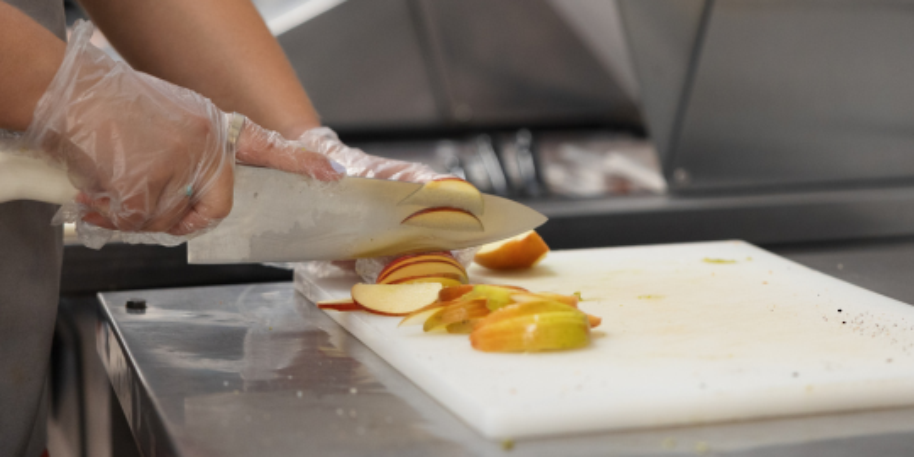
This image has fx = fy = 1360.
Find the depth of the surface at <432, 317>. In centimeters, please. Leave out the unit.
87.4

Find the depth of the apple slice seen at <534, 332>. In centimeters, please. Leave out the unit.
82.0

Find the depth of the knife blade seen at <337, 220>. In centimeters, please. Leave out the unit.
99.0

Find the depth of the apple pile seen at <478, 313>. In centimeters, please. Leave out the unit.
87.6

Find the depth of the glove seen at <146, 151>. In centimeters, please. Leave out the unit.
83.6

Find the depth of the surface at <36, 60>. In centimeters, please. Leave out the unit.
80.9

